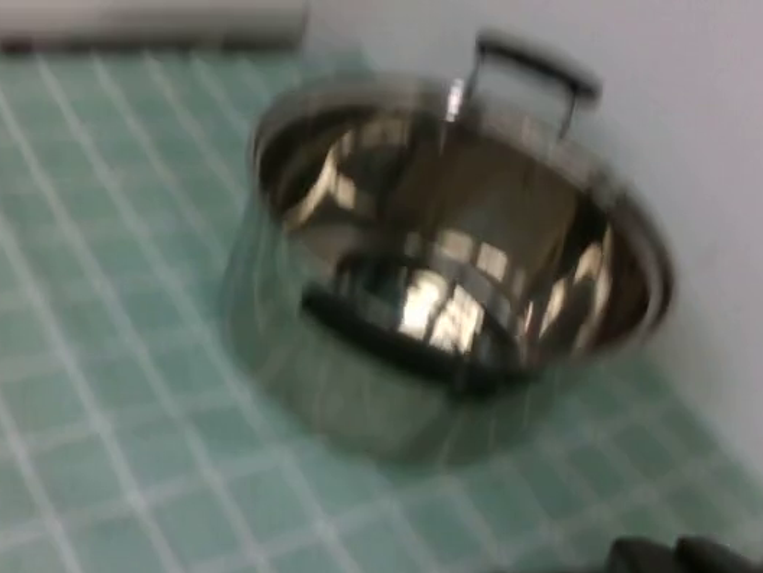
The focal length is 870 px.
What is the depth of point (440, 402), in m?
0.412
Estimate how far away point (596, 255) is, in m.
0.506
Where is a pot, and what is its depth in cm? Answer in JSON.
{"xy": [438, 253], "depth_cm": 57.1}
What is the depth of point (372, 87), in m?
0.496
